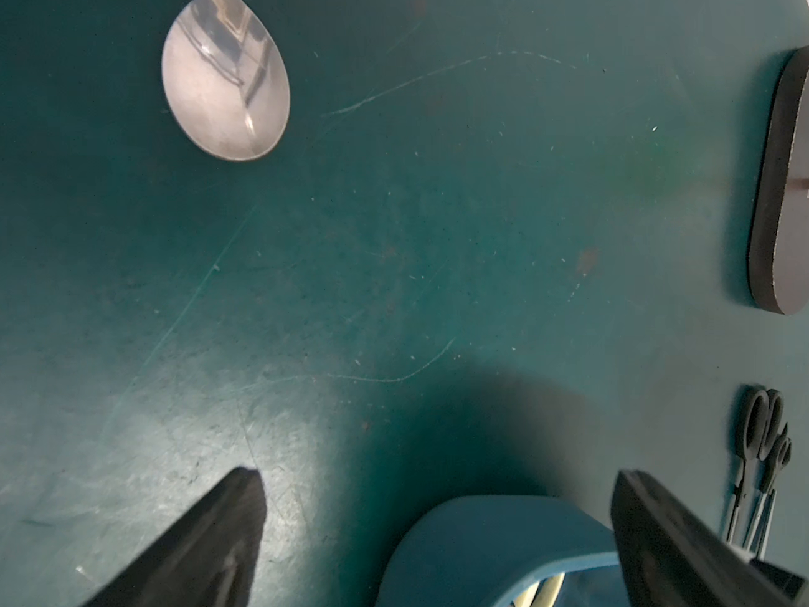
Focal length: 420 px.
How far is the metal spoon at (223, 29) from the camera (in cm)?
11.9
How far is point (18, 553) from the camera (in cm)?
12.9
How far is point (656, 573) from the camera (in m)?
0.082
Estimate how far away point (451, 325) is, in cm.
20.3
